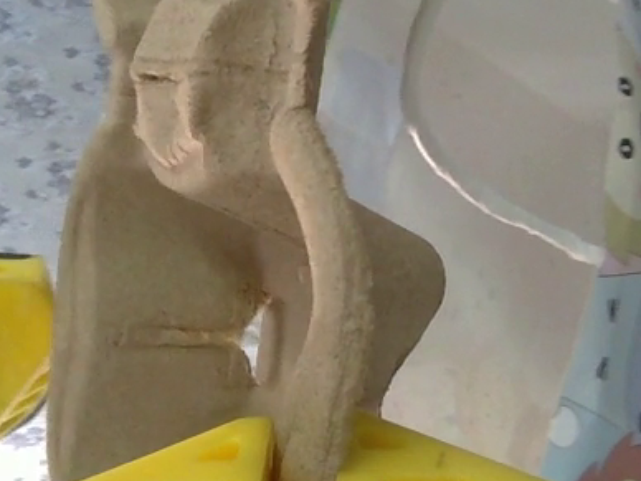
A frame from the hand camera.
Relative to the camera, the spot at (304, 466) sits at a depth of 75 millimeters.
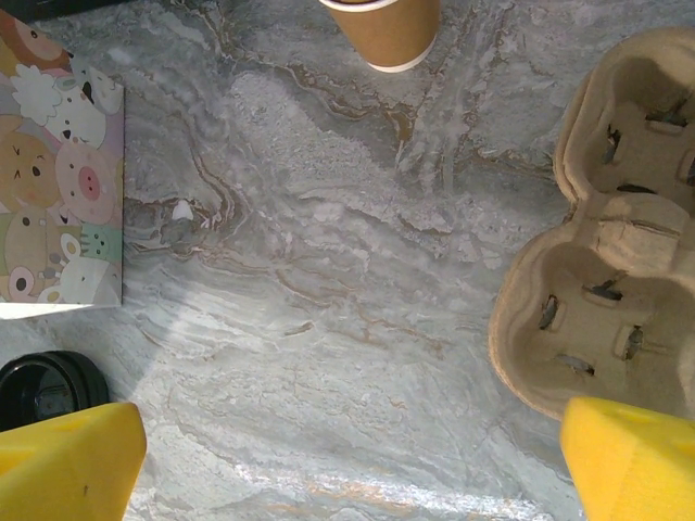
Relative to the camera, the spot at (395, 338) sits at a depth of 302 millimeters.
